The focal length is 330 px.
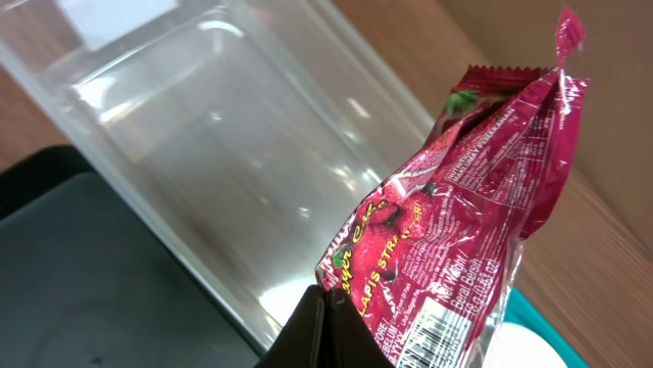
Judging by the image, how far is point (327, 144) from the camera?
329mm

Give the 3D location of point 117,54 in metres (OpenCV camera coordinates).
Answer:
(-0.182, -0.113, 0.284)

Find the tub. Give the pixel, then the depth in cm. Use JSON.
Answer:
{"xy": [194, 122], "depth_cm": 29.5}

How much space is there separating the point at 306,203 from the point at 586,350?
0.36 metres

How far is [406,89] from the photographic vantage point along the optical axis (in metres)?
0.37

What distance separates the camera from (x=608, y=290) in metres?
0.40

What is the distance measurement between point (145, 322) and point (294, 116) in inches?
8.51

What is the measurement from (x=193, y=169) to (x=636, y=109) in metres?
0.44

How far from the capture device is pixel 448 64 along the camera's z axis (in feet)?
1.31

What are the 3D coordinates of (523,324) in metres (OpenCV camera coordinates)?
(0.207, 0.147, 0.346)

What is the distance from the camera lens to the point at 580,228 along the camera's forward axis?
1.333 feet

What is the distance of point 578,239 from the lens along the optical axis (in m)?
0.40

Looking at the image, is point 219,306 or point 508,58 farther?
point 508,58

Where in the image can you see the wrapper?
(471, 194)

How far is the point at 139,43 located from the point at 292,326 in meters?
0.32

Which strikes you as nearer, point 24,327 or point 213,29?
point 24,327

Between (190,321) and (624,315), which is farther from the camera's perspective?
(624,315)

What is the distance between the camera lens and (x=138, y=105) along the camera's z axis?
284mm

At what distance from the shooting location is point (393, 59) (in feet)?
1.24
